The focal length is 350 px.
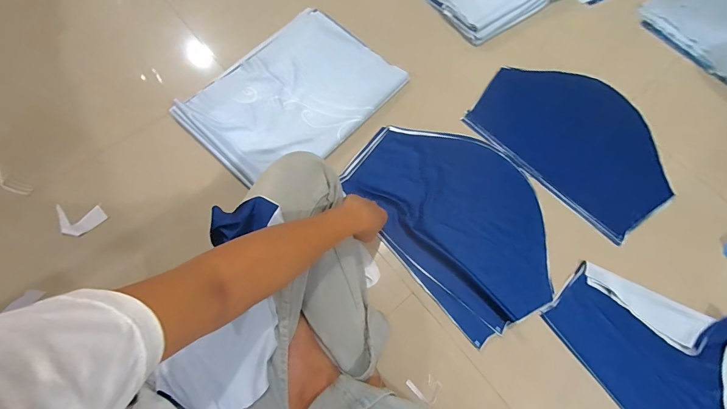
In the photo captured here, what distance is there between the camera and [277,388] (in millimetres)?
447

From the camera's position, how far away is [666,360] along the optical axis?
0.59 m

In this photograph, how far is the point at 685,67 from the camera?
0.83 meters

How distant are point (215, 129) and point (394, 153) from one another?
1.194 feet

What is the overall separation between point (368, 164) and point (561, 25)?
2.001 feet

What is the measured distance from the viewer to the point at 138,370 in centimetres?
24.5

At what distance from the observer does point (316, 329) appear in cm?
52.1

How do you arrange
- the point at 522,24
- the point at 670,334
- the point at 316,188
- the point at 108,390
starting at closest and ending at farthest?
the point at 108,390 → the point at 316,188 → the point at 670,334 → the point at 522,24

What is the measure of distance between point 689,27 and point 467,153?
67.9 centimetres

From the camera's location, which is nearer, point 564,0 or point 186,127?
point 186,127

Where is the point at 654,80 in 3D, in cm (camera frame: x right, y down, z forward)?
(69.1, -29.4, 83.7)

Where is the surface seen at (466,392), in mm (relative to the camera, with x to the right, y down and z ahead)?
(167, 306, 573)

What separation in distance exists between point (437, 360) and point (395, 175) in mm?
336

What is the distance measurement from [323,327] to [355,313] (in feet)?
0.17

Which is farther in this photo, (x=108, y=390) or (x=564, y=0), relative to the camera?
(x=564, y=0)

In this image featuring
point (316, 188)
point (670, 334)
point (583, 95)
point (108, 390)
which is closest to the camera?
point (108, 390)

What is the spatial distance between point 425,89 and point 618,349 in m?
0.61

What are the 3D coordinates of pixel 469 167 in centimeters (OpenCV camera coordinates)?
(21.5, -7.6, 71.5)

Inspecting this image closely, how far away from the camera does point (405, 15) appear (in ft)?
2.86

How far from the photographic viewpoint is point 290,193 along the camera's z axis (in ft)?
1.70

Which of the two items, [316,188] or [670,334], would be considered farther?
[670,334]

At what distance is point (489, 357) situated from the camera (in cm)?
57.8

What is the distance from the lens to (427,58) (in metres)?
0.82
